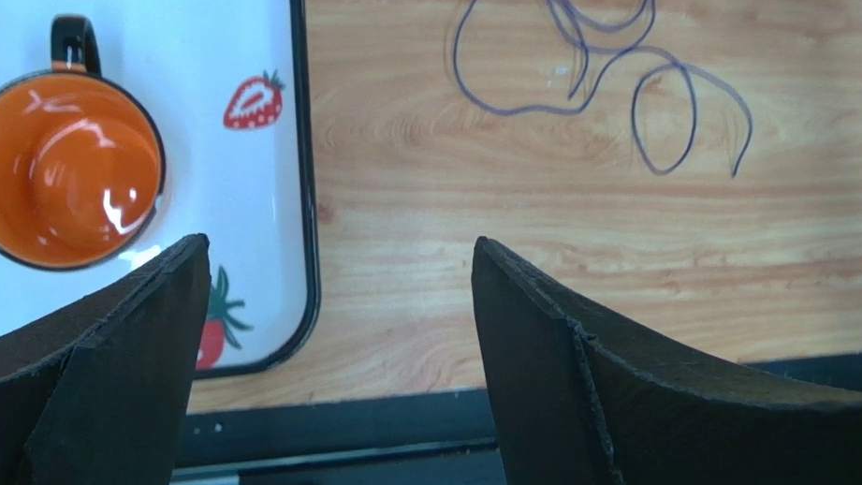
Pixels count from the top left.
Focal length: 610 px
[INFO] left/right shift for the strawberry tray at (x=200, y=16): left by 89 millimeters
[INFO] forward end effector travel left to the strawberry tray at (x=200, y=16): 230 millimeters
